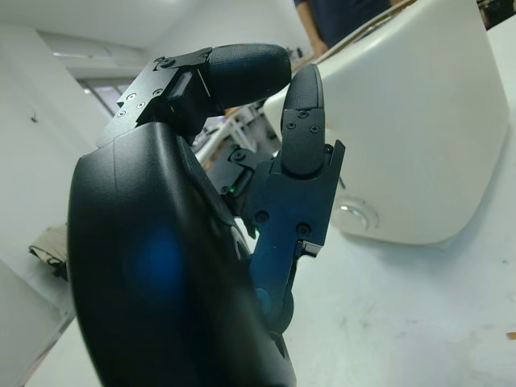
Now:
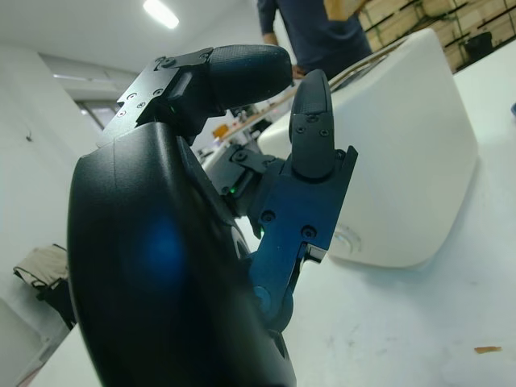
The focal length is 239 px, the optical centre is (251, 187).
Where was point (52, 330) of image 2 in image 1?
[70, 305]
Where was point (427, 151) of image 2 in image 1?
[459, 113]
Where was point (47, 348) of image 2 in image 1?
[65, 321]
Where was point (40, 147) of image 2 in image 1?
[46, 128]
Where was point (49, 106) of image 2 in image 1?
[52, 86]
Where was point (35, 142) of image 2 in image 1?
[40, 123]
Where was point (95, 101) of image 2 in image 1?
[97, 80]
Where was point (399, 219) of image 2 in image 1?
[424, 192]
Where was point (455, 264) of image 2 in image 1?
[484, 240]
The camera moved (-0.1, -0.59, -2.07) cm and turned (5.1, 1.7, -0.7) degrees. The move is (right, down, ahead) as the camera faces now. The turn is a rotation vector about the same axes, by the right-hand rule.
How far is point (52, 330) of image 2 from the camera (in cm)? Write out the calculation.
Same point in image 1: (70, 305)
Lens distortion: small
Without the rotation = (70, 305) rotated by (-5.1, -1.7, 0.7) degrees = (47, 334)
Parallax in x = 47 − 52 = -5 px, too small to triangulate
Depth by eye ≈ 169.9 cm
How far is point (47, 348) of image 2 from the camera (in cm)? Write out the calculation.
Same point in image 1: (65, 321)
Lens distortion: too large to triangulate
Depth by eye ≈ 161.5 cm
